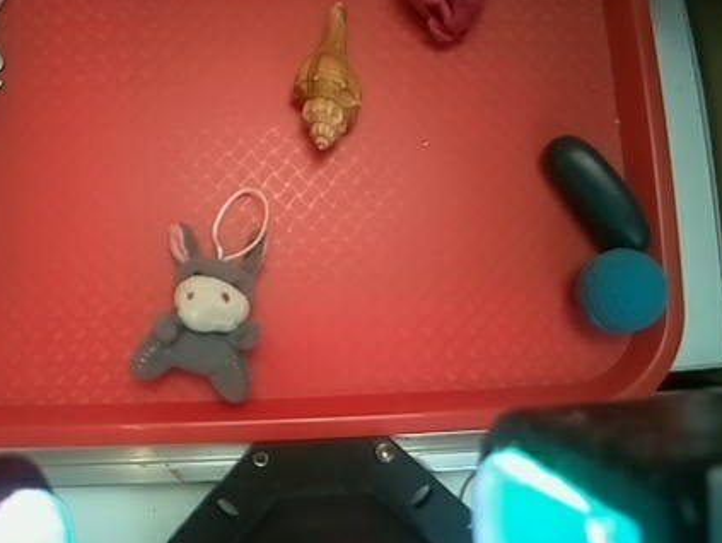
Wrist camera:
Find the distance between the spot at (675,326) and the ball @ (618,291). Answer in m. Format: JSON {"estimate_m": 0.045}
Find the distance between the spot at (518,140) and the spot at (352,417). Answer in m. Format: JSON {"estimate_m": 0.170}
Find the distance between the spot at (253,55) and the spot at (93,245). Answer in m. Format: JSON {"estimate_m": 0.129}
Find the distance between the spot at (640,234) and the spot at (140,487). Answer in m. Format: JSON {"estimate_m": 0.281}
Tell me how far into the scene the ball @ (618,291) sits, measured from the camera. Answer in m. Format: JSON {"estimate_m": 0.279}
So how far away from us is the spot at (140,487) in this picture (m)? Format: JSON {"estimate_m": 0.263}
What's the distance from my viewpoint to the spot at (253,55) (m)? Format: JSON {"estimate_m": 0.293}
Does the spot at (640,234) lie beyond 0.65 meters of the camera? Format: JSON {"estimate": false}
